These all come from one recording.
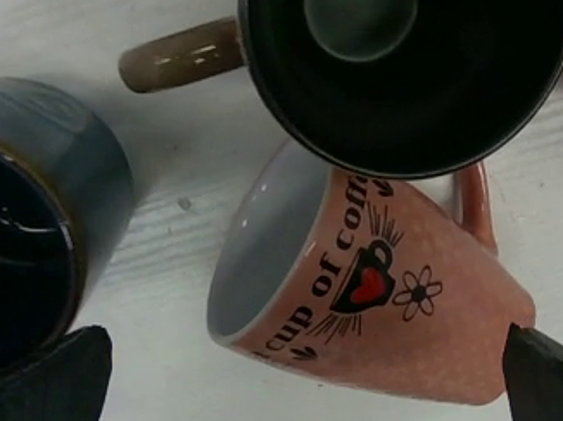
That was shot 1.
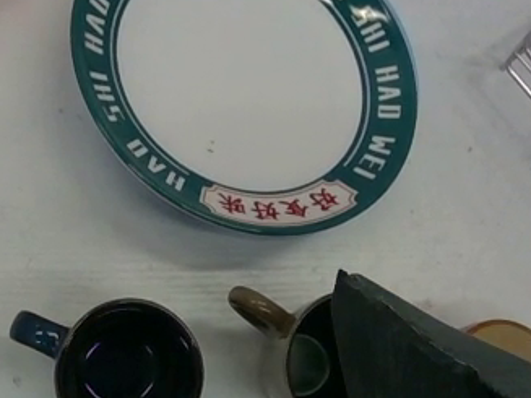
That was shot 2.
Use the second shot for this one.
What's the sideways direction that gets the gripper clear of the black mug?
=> Right
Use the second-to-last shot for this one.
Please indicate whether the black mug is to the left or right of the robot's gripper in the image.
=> Right
